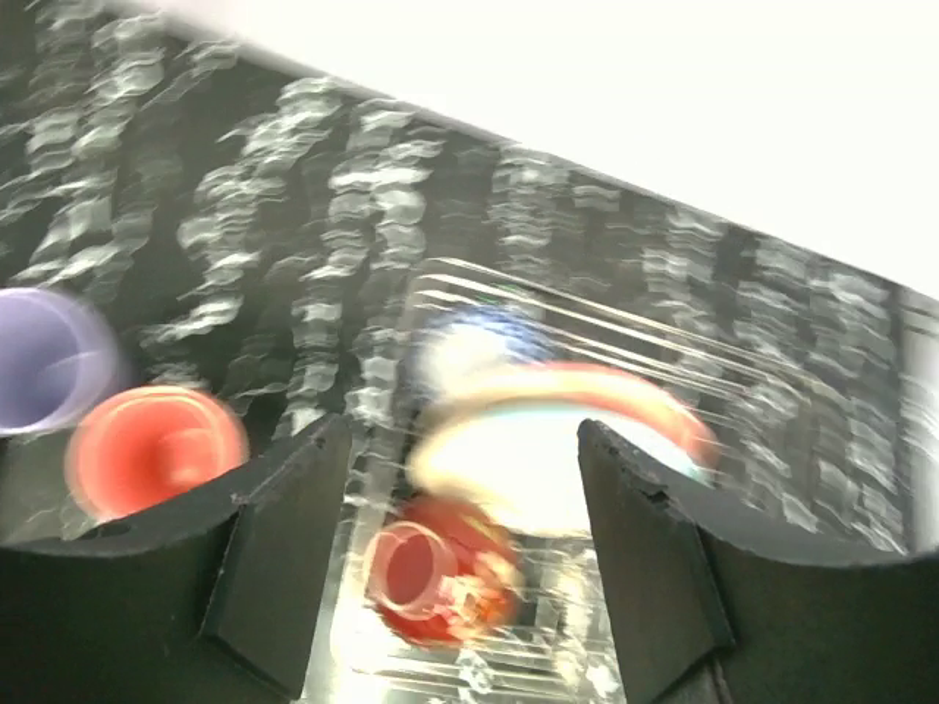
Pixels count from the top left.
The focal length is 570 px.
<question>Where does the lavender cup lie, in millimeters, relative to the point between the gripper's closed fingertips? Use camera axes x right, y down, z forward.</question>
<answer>[-264, -19, 217]</answer>
